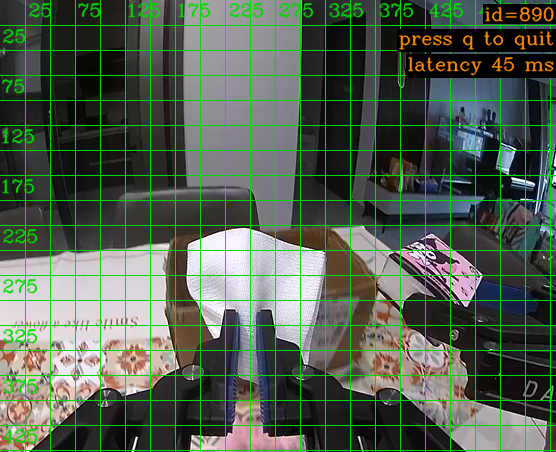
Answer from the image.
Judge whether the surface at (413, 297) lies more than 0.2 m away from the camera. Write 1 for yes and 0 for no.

0

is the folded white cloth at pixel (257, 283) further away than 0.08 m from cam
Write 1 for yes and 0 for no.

1

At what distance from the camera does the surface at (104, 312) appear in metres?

0.41 m

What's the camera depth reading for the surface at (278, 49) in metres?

1.22 m

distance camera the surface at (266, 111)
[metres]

1.35 m

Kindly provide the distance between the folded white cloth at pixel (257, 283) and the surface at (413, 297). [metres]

0.08 m

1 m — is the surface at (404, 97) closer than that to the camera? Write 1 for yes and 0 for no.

0

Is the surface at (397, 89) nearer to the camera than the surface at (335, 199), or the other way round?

the surface at (397, 89)

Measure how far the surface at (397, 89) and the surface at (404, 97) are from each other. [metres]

0.12 m

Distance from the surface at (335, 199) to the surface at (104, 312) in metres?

2.90 m

